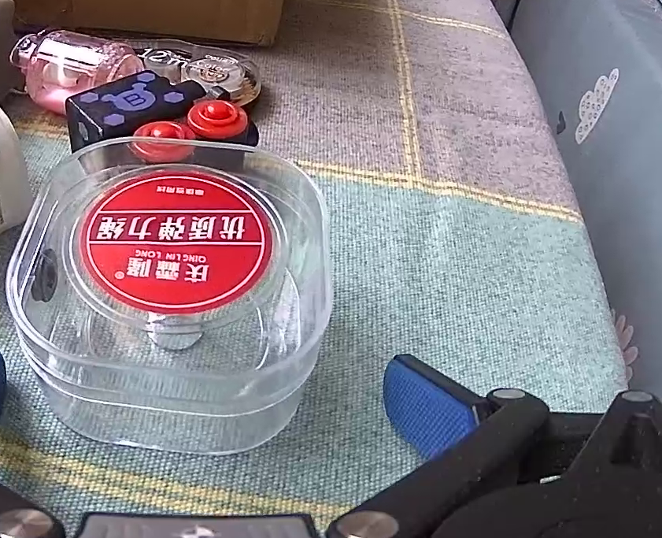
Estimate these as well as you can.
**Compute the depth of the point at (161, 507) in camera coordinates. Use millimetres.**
128 millimetres

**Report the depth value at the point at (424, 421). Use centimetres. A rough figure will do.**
12 centimetres

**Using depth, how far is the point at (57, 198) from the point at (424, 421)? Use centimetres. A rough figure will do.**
10 centimetres

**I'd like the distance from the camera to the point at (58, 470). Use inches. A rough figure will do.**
5 inches

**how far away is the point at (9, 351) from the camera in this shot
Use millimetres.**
144 millimetres

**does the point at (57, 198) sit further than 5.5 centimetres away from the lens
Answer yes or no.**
yes

